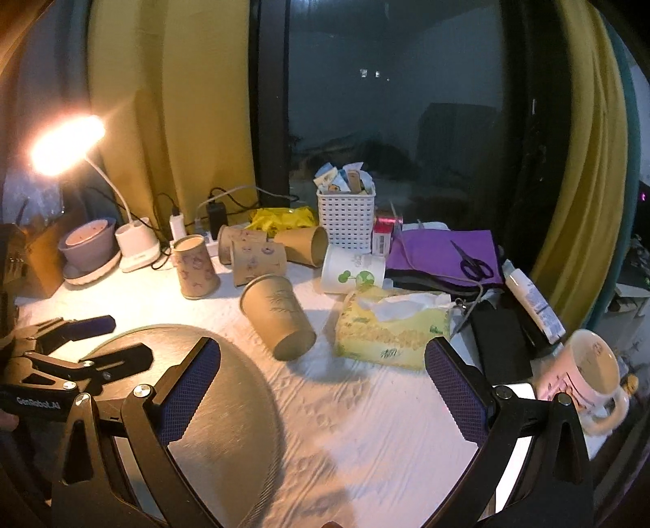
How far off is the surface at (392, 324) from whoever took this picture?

Its depth is about 23.9 centimeters.

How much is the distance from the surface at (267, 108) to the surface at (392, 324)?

Around 46.2 centimeters, point to point.

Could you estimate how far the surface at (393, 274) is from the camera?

Maybe 36.4 centimeters.

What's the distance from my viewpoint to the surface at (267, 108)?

Somewhere near 43.1 centimeters.

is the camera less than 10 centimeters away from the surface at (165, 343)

No.

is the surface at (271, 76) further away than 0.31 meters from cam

Yes.

